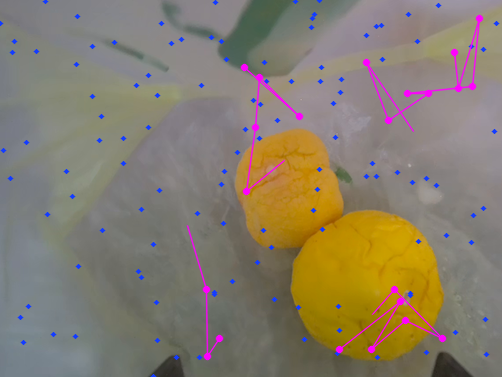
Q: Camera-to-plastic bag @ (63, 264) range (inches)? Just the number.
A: 8.0
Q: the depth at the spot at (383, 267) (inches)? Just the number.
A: 4.7
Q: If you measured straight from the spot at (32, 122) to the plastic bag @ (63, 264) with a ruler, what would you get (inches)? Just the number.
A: 4.7
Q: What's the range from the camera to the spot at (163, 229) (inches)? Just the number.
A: 8.2
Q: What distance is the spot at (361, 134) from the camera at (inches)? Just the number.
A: 9.1
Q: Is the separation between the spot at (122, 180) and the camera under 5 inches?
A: No.
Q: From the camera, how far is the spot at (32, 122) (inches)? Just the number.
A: 10.3
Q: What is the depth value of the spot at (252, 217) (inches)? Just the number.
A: 6.1
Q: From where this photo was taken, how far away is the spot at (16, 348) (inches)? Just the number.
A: 7.2
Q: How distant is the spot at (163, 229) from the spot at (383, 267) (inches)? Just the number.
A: 5.6
